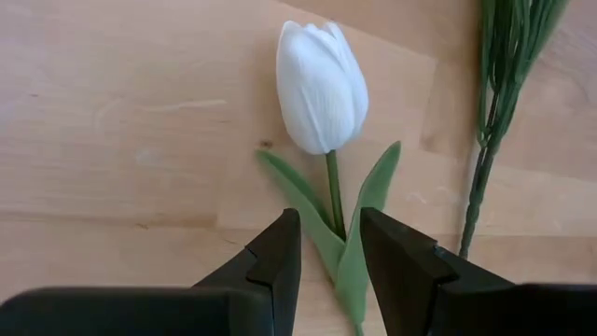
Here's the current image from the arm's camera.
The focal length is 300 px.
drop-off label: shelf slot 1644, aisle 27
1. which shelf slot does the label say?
slot 1644
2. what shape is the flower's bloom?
it's an egg-like oval, closed up like a bud.
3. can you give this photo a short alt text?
gripper over a flower on a wooden surface
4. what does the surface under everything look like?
it's pale wood with visible grain and seams between the boards.
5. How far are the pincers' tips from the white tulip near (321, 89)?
4.9 cm
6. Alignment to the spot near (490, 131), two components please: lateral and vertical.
10.1 cm to the right and 1.7 cm up
